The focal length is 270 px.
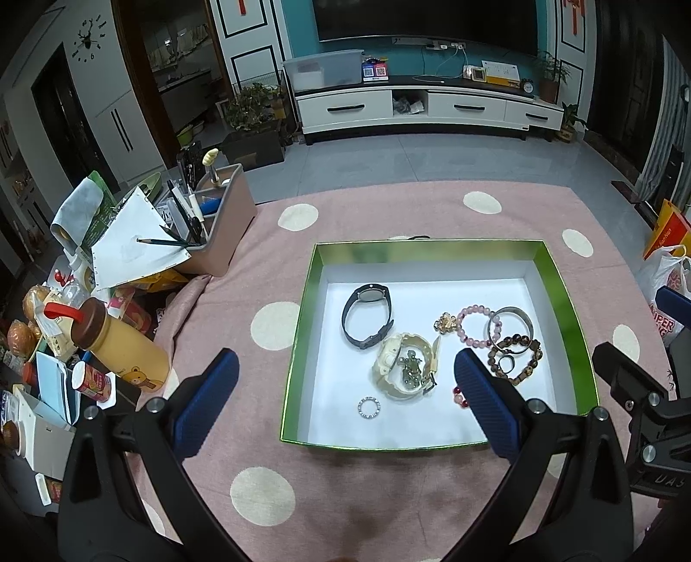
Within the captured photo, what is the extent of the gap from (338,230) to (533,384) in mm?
347

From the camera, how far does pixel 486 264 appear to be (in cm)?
29.1

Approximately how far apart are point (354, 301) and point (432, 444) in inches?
7.16

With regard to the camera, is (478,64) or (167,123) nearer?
(478,64)

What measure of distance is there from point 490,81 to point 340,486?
7.625ft

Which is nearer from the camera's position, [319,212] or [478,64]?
[319,212]

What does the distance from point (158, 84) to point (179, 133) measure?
101.3 centimetres

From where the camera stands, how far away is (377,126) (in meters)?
1.59

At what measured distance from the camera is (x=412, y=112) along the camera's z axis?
1504 mm

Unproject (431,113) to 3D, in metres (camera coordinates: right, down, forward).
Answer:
(0.567, -1.062, 1.465)

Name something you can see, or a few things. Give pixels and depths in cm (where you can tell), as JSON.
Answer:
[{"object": "black watch", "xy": [367, 315], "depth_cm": 30.9}, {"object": "silver bangle", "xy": [511, 322]}, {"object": "pink bead bracelet", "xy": [475, 324]}, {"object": "cream watch", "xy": [404, 365], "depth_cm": 25.8}, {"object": "yellow bottle", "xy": [121, 346]}, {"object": "pink organiser", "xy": [220, 225], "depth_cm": 36.4}]

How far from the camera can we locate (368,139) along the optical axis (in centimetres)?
162.6

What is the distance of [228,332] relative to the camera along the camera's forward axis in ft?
1.04

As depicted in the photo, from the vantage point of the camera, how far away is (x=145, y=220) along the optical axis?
339 millimetres

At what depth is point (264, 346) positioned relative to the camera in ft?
0.99

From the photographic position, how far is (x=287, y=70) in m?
1.25

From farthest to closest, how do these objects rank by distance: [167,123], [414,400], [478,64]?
[167,123]
[478,64]
[414,400]

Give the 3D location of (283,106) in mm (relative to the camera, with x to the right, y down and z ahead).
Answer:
(-429, -1155, 1535)
